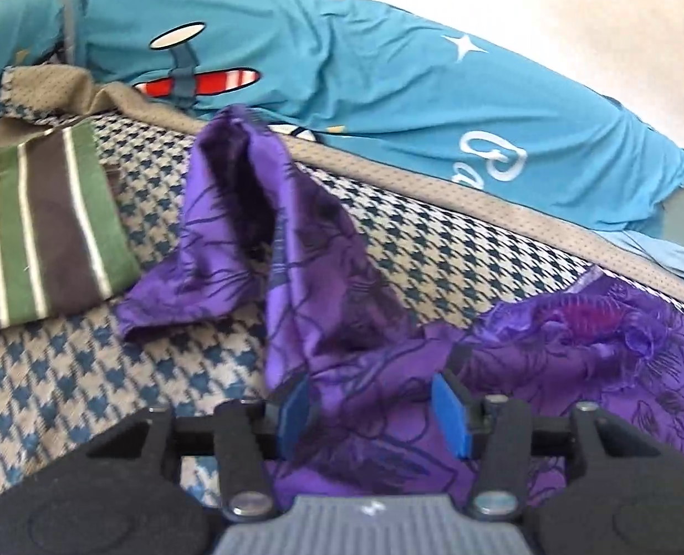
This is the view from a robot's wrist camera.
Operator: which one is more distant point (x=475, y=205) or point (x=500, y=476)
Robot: point (x=475, y=205)
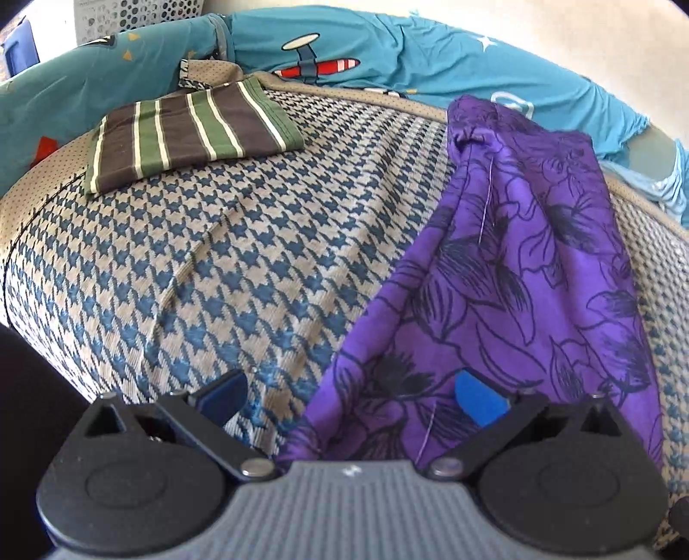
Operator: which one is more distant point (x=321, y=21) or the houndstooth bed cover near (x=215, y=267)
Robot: point (x=321, y=21)
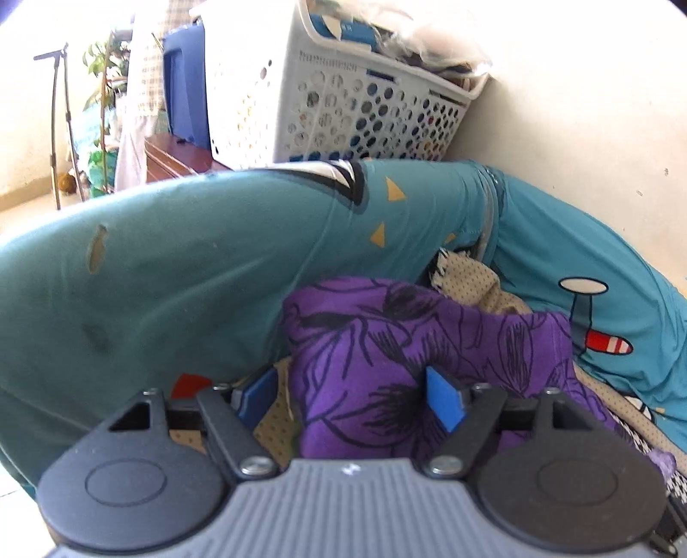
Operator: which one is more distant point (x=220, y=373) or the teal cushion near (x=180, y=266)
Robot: point (x=220, y=373)
